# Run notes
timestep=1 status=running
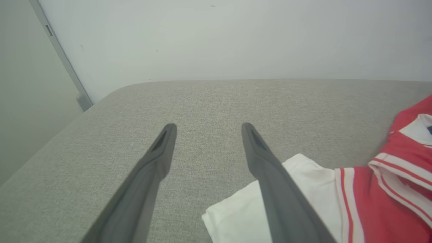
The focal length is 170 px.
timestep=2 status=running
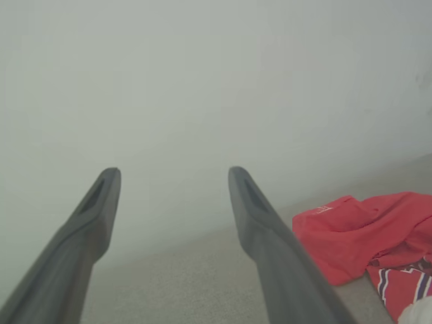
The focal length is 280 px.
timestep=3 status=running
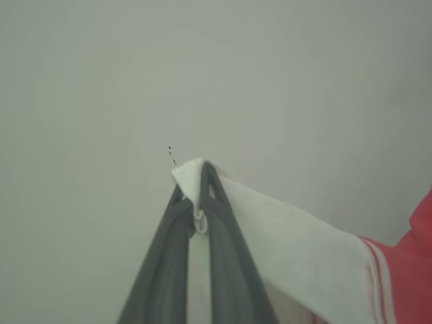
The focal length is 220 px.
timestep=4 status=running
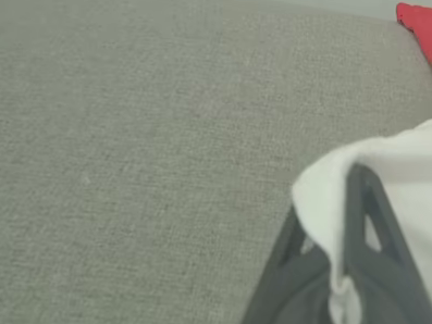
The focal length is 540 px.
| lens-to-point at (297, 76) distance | 34 cm. |
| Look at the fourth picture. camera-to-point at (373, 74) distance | 35 cm. |
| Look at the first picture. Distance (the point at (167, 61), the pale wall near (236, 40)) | 26 cm. |
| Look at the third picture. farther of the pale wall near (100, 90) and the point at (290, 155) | The point at (290, 155). |
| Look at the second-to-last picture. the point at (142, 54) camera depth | 39 cm. |
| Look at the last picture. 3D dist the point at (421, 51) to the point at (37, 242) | 29 cm. |
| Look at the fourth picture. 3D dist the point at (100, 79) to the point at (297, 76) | 12 cm. |
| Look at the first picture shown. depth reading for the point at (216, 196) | 18 cm. |
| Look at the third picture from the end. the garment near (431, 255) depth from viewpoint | 29 cm. |
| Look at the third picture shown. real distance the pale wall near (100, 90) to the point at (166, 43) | 15 cm. |
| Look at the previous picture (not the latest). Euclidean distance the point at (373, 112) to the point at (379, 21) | 22 cm. |
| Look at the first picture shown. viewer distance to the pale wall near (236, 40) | 53 cm. |
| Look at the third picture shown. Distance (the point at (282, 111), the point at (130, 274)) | 43 cm. |
